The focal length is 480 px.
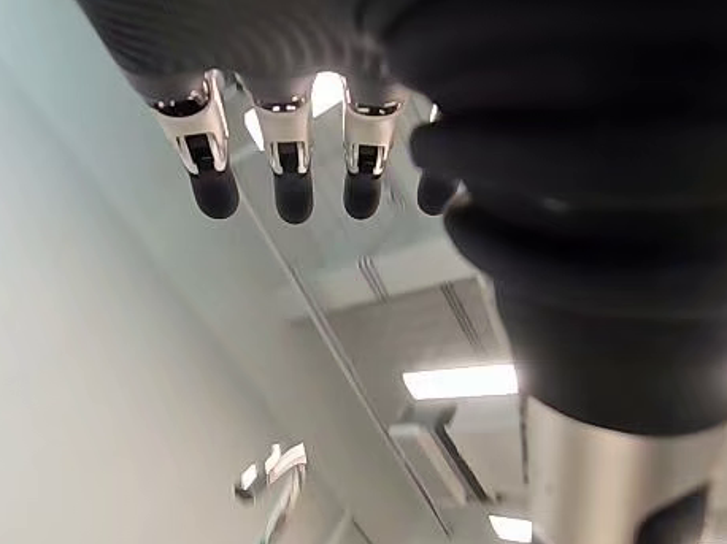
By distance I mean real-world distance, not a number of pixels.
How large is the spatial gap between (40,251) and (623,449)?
187.1 centimetres

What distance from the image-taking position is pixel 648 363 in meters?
0.063

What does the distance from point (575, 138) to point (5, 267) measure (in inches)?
72.78

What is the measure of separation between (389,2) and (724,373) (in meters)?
0.066

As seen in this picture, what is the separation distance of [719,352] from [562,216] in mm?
27

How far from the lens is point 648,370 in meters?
0.064

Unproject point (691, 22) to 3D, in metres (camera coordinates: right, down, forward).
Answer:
(0.032, -0.024, 0.045)

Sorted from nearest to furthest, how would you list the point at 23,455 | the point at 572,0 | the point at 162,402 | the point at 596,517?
1. the point at 572,0
2. the point at 596,517
3. the point at 23,455
4. the point at 162,402

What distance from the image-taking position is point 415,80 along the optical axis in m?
0.065

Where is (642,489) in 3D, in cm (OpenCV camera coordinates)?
(4.1, 3.2, 7.1)

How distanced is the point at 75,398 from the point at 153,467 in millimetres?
386

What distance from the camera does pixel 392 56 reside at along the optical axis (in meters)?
0.066

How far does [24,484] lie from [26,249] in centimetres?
72.4

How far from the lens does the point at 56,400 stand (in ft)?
5.261

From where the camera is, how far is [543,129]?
2.23 inches

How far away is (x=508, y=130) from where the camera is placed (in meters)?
0.059

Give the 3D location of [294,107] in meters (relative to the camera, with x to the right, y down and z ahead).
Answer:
(-0.020, -0.048, 0.139)

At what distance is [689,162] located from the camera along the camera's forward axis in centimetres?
5.1

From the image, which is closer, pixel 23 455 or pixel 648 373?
pixel 648 373

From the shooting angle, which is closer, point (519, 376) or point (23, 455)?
point (519, 376)

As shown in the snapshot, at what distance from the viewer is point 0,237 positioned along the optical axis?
151.6 cm

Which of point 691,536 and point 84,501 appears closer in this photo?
point 691,536

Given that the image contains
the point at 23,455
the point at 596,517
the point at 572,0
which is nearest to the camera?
the point at 572,0
